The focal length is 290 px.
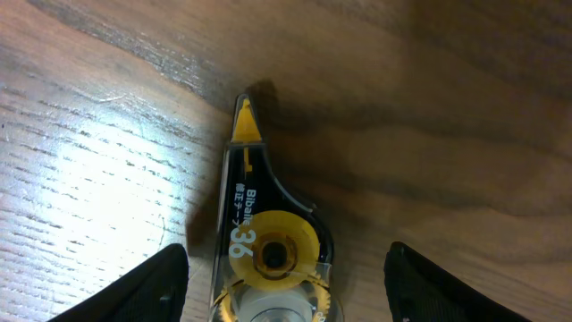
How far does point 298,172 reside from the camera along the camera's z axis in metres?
0.097

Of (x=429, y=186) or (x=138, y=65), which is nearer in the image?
(x=138, y=65)

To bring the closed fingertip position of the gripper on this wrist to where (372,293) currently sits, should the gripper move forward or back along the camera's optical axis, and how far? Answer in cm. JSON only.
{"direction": "forward", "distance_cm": 2.1}

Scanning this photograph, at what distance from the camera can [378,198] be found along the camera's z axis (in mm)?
103

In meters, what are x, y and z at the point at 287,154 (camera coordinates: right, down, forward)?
(0.001, -0.002, 0.095)

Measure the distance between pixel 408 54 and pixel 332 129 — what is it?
3.2 cm

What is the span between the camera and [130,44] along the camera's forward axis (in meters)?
0.081

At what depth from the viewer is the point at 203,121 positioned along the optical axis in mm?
89

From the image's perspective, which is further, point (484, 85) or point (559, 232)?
point (559, 232)

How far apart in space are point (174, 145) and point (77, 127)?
0.094 ft

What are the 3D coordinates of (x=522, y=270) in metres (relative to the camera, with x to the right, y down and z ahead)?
(0.099, 0.046, 0.119)

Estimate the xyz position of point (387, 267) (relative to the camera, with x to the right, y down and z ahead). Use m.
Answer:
(0.034, 0.035, 0.094)

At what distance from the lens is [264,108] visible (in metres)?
0.090

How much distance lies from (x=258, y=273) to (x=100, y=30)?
0.269ft

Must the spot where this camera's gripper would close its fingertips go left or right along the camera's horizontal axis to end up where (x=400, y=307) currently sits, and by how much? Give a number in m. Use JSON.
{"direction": "right", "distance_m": 0.034}

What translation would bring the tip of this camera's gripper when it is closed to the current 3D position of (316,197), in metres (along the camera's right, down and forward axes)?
(0.012, -0.022, 0.006)

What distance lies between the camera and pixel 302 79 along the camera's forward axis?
88 millimetres

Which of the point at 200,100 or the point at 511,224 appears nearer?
the point at 200,100

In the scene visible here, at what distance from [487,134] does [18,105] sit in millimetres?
148

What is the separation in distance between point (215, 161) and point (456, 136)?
0.267ft

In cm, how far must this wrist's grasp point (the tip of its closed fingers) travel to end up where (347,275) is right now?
3.2

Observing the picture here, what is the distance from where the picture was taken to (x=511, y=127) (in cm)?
9.9

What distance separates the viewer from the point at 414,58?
8.9cm

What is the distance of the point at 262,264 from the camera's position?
0.085 m

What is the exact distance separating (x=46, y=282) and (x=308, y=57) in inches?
4.65
